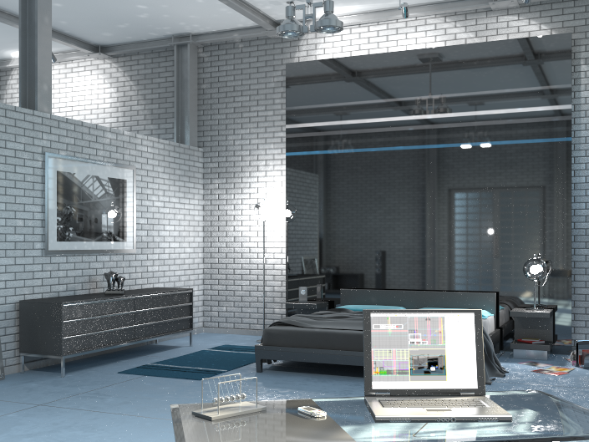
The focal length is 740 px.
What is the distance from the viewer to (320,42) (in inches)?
372

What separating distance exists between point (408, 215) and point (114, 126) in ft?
15.0

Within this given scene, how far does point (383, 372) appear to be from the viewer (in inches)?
91.0

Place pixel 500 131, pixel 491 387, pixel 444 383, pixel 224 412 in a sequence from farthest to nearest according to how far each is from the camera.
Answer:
pixel 500 131 → pixel 491 387 → pixel 444 383 → pixel 224 412

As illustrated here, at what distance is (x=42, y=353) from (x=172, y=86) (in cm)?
475

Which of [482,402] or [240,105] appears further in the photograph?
[240,105]

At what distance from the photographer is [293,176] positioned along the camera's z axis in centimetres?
938

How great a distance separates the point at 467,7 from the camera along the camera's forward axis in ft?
27.8

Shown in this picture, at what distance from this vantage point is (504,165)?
835 cm

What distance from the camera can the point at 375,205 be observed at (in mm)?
8937

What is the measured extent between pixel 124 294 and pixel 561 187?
4826 millimetres

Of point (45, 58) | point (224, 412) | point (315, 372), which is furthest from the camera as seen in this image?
point (45, 58)

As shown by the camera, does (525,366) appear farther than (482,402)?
Yes

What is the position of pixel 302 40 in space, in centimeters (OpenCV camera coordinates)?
(10, -231, 955)

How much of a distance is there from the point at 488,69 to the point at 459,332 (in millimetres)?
6664

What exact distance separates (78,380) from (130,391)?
744 millimetres

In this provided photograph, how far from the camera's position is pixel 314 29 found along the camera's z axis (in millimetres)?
6711

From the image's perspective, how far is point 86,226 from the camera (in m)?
7.84

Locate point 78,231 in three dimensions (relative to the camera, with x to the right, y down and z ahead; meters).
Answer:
(-2.25, 0.11, 7.73)

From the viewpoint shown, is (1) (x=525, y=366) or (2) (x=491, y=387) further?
(1) (x=525, y=366)

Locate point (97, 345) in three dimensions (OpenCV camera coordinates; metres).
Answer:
(-1.91, 1.21, 7.15)

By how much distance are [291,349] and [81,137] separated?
10.5ft

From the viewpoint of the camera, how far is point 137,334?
25.4 feet
